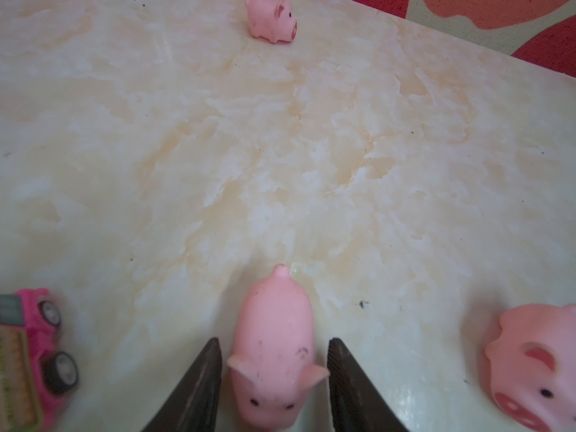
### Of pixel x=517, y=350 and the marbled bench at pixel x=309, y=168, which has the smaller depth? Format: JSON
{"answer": "pixel x=517, y=350"}

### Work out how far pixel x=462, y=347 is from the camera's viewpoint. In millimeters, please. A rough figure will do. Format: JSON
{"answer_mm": 119}

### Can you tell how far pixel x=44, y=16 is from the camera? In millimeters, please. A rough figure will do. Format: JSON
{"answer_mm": 195}

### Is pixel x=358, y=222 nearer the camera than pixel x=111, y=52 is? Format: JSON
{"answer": true}

